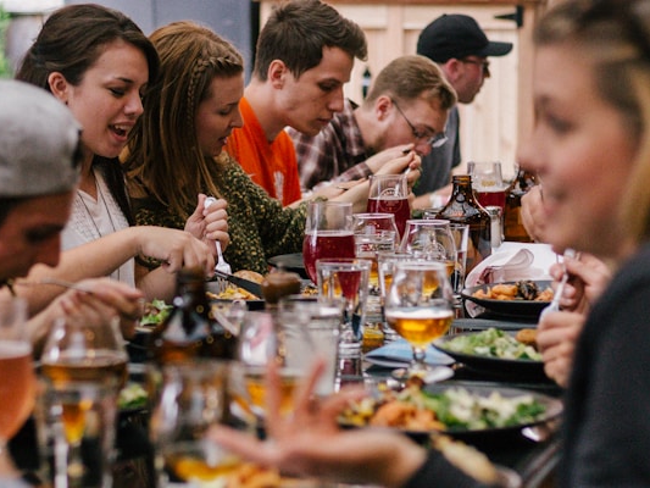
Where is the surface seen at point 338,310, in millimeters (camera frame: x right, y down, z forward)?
(20, 100, 1999)

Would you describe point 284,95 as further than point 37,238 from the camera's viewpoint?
Yes

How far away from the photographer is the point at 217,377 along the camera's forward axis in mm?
1271

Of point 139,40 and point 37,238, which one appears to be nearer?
point 37,238

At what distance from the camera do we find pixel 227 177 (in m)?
4.13

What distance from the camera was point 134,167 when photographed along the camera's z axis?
3664 millimetres

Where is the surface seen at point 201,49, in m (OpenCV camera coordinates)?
(-0.35, -0.55, 3.71)

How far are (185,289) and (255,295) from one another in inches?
48.1

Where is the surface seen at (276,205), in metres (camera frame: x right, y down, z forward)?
(-0.16, -0.13, 4.35)

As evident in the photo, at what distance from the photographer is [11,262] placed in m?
1.86

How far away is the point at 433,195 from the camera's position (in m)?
5.55

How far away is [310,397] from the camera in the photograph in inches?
50.9

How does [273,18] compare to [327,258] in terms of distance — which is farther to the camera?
[273,18]

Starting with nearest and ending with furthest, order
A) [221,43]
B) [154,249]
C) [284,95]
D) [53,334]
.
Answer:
[53,334] → [154,249] → [221,43] → [284,95]

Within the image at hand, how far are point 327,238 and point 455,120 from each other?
4.94m

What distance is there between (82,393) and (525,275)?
2.43 meters

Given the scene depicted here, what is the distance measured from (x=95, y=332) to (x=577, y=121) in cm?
66

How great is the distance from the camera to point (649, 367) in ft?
3.67

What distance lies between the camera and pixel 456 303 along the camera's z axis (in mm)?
3149

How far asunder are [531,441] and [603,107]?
0.66 metres

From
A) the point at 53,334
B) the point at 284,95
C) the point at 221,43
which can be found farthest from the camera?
the point at 284,95

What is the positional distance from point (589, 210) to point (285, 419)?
39 cm

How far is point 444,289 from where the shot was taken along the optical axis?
89.0 inches
